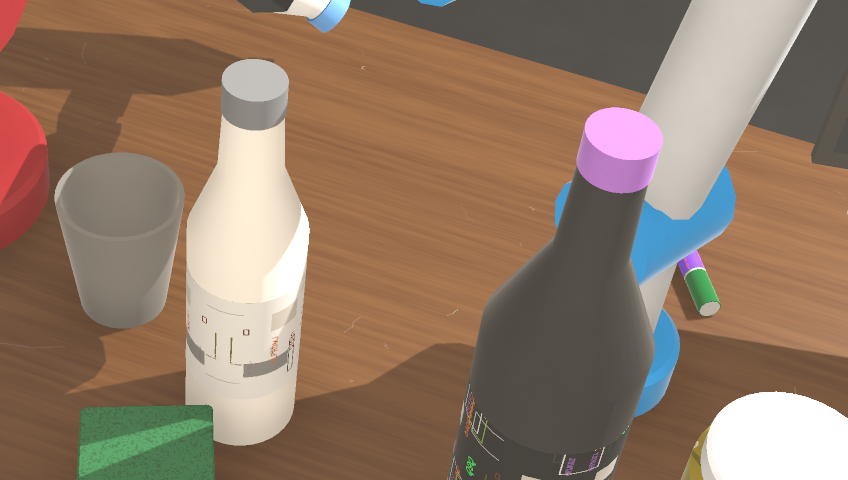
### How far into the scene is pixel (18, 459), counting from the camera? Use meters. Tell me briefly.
0.795 metres from the camera.

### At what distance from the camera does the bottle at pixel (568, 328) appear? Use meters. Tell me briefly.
Maybe 0.613 metres.

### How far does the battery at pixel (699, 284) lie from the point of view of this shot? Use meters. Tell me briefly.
0.927 metres, roughly.

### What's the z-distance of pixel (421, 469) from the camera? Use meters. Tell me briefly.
Depth: 0.821 metres.

